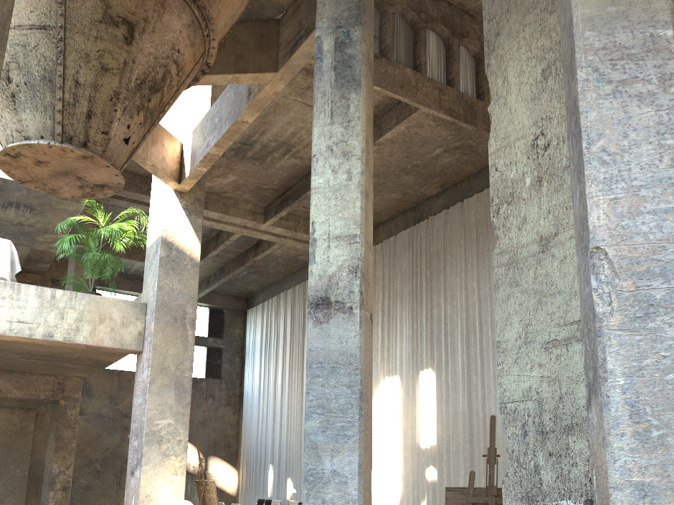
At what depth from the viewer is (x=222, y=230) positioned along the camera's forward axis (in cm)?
2057

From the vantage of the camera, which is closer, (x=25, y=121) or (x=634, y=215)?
(x=634, y=215)

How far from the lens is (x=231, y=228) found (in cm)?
1907

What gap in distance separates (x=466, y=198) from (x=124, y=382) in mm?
15468

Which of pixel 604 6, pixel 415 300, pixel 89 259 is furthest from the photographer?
pixel 415 300

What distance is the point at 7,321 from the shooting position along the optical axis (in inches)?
319

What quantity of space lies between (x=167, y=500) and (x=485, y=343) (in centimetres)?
897

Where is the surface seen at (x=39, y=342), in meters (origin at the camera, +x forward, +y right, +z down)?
(8.39, -3.98, 1.20)

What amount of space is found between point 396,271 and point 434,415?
4.61 m

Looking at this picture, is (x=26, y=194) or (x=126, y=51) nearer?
(x=126, y=51)

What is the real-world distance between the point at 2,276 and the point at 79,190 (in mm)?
4756

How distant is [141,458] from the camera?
8.07 metres

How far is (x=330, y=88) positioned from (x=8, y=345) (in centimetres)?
977

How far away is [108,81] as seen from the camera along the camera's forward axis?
172 inches

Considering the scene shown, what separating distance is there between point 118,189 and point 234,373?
23.1 metres

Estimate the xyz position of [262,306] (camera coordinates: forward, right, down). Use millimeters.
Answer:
(26186, -3118, 2274)

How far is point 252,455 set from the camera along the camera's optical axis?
2428 cm

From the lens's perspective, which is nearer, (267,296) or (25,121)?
(25,121)

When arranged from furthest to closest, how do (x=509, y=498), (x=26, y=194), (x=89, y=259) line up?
(x=26, y=194), (x=89, y=259), (x=509, y=498)

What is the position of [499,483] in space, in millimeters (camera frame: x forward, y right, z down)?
(13501, 3631, 5147)

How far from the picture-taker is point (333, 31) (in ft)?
13.6

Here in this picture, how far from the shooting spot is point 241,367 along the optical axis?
27.2m

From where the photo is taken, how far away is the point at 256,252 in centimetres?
2155
